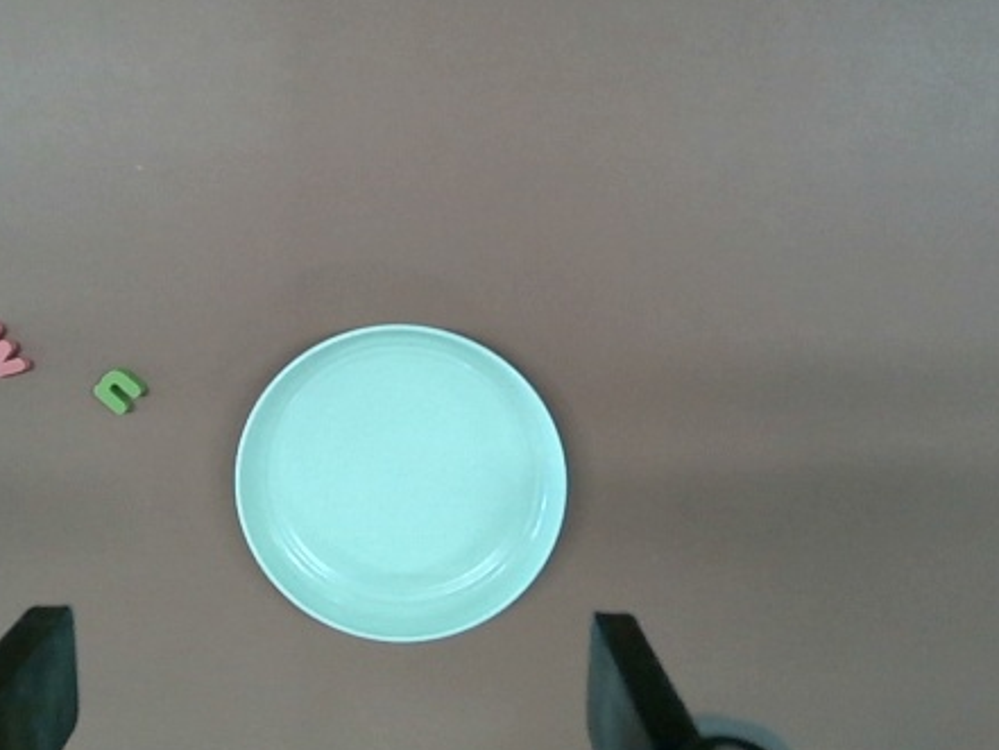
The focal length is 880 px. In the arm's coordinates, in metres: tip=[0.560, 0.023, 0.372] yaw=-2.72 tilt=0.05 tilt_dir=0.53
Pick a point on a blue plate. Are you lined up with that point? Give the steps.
Blue plate: at (399, 463)
Where the gripper would land: (405, 340)
Error right in the image ≈ -0.004 m
Error up in the image ≈ -0.078 m
Image right, in the arm's axes = (cos(yaw), sin(yaw)) = (cos(-2.72), sin(-2.72)) = (-0.912, -0.409)
Image up, in the arm's axes = (-sin(yaw), cos(yaw)) = (0.409, -0.912)
Move = error right × image right + error up × image up = -0.004 × (-0.912, -0.409) + (-0.078) × (0.409, -0.912) = (-0.028, 0.073) m
Goal = tip + move = (0.560, 0.023) + (-0.028, 0.073) = (0.532, 0.096) m
Length of the move = √((-0.028)² + 0.073²) = 0.078 m
Lined up (within 0.02 m)? 0.078 ≥ 0.02, so no
